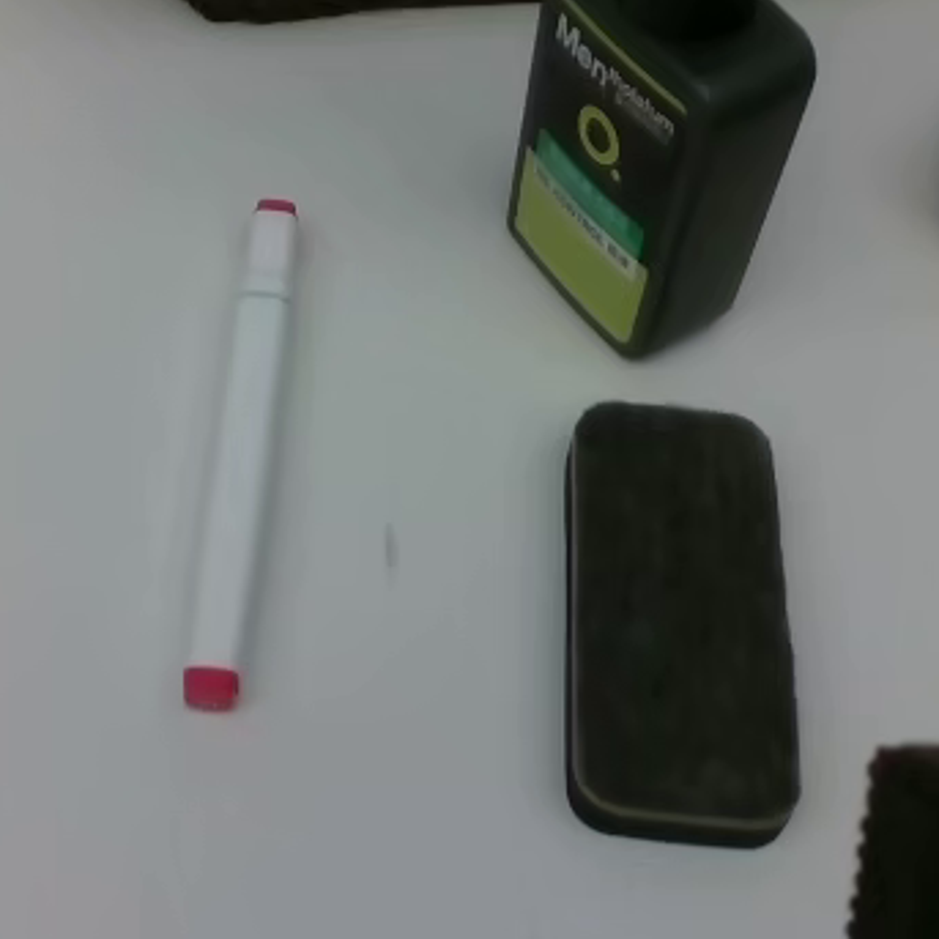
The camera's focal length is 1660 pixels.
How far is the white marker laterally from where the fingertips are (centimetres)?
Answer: left by 2.4
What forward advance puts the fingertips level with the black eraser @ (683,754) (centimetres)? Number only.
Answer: 20.2
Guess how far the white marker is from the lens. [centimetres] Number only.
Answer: 41.5
